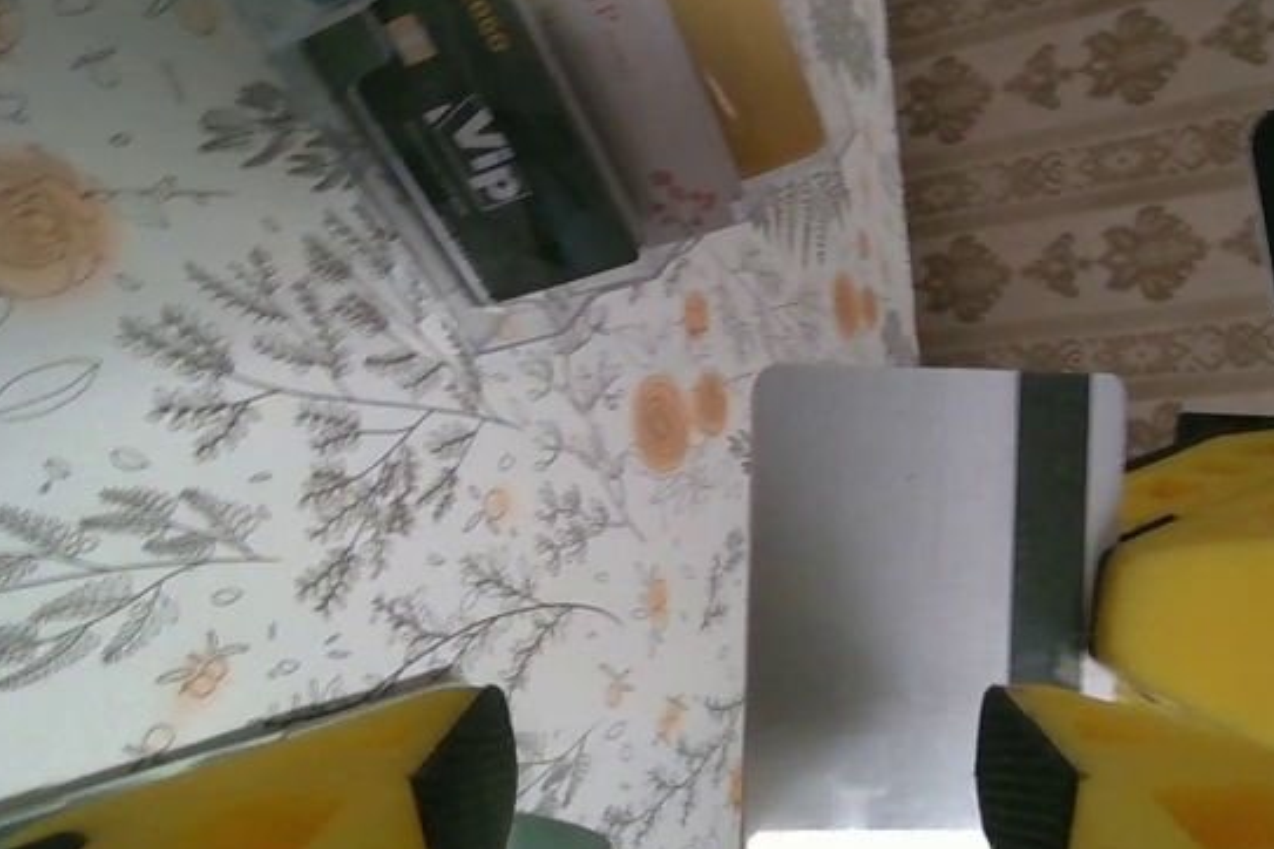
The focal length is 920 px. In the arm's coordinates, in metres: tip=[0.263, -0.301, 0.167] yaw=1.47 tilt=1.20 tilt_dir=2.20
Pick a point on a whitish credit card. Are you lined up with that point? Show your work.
Whitish credit card: pixel (911, 627)
Spot straight below the gripper: (5, 677)
Gap right in the image ≈ 0.020 m
Gap up in the image ≈ 0.009 m
Image right, in the arm's axes = (cos(yaw), sin(yaw)) = (cos(1.47), sin(1.47)) = (0.101, 0.995)
Image up, in the arm's axes = (-sin(yaw), cos(yaw)) = (-0.995, 0.101)
Move = gap right * image right + gap up * image up = 0.020 * (0.101, 0.995) + 0.009 * (-0.995, 0.101) = (-0.007, 0.021) m
Target = tip + move = (0.263, -0.301) + (-0.007, 0.021) = (0.256, -0.280) m
Distance to move = sqrt((-0.007)^2 + 0.021^2) = 0.022 m
Lined up (within 0.02 m)? 0.022 >= 0.02, so no
